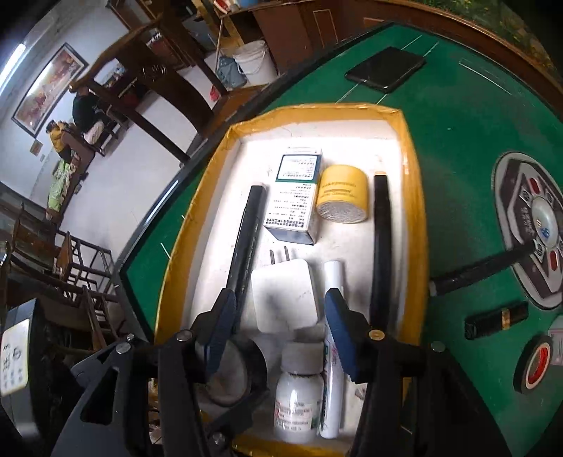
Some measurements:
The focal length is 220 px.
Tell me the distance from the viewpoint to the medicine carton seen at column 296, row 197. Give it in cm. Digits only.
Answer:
15.9
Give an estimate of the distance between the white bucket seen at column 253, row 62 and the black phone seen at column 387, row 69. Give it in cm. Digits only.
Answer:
162.5
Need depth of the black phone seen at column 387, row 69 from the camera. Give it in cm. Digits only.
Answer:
21.6
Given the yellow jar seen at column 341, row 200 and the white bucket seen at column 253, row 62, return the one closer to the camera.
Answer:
yellow jar
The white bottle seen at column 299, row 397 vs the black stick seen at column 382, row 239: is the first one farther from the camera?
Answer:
no
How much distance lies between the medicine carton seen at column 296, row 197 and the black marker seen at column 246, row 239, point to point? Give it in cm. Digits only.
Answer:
5.7
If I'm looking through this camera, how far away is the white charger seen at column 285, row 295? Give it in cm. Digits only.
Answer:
14.8
